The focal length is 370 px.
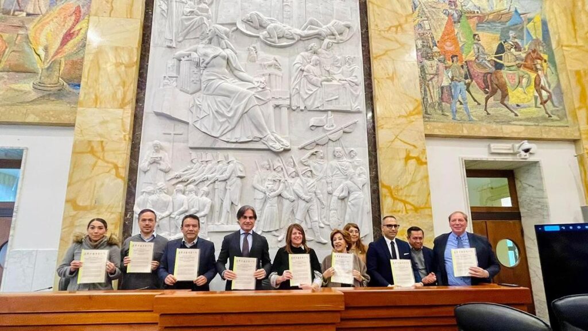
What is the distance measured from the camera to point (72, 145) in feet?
21.8

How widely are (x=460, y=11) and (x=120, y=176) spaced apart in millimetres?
7884

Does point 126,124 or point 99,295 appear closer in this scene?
point 99,295

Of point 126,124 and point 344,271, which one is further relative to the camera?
point 126,124

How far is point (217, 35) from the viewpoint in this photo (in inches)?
285

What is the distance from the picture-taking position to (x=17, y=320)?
93.7 inches

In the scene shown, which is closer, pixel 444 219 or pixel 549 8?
pixel 444 219

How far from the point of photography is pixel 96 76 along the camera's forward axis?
6.77 m

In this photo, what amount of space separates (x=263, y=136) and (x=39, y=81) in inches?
170

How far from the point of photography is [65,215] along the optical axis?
604 cm

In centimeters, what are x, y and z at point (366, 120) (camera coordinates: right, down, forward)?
(141, -88, 728)

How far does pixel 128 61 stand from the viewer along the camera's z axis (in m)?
6.89

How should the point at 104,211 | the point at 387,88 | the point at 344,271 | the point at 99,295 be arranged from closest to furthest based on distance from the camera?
the point at 99,295, the point at 344,271, the point at 104,211, the point at 387,88

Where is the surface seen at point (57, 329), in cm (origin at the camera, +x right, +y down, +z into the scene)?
(-152, 105, 239)

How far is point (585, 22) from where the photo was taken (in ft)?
27.0

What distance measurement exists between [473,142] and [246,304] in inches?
270

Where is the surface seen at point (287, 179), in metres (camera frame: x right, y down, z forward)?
(-0.12, 0.25, 6.63)

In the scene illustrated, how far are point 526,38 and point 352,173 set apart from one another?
17.8 feet

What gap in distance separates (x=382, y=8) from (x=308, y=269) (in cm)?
621

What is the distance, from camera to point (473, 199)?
8094 millimetres

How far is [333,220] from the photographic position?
6.50m

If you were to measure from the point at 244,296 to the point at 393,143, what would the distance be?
5.41 meters

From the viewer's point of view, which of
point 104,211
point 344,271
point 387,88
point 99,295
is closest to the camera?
point 99,295
